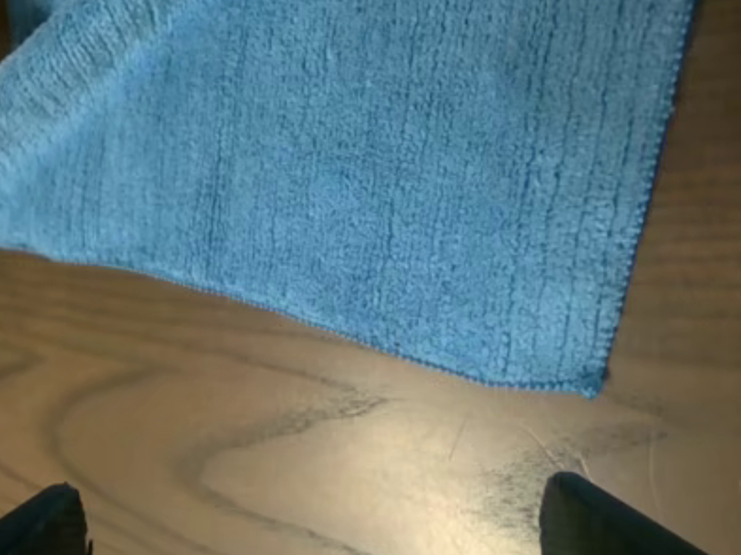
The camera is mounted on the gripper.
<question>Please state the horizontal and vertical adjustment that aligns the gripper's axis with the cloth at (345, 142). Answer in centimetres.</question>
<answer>1.5 centimetres right, 3.3 centimetres up.</answer>
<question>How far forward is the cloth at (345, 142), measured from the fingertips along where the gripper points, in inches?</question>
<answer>5.6 inches.</answer>
